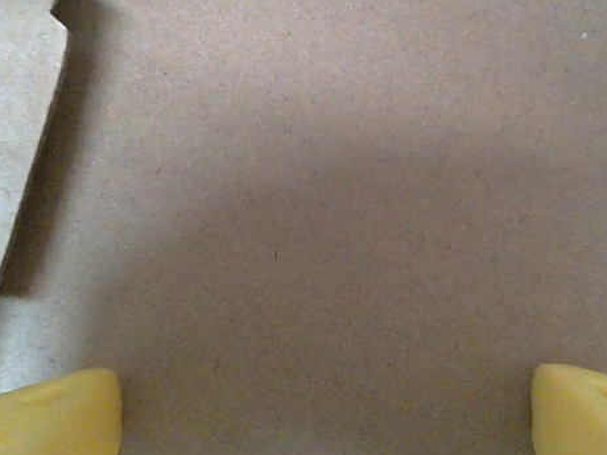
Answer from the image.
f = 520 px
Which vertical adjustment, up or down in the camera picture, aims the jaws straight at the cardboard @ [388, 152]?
up
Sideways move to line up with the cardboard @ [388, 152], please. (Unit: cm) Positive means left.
-1.2
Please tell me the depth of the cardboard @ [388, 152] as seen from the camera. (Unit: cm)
9.7
